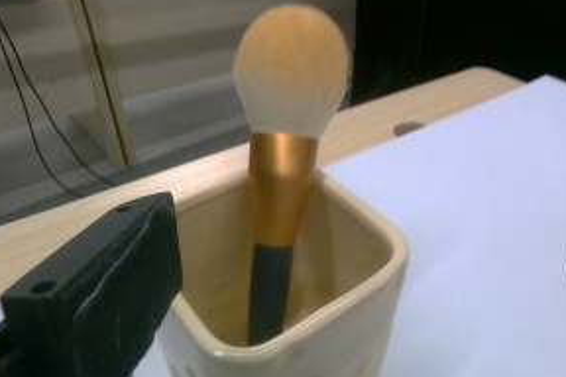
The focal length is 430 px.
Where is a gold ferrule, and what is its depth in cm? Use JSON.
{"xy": [283, 154], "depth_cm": 16.7}
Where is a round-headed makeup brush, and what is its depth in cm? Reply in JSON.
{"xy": [293, 53], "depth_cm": 15.6}
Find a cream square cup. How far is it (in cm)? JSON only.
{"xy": [305, 374], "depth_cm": 13.5}
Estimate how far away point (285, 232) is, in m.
0.172
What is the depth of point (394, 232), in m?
0.160
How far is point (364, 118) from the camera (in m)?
0.494
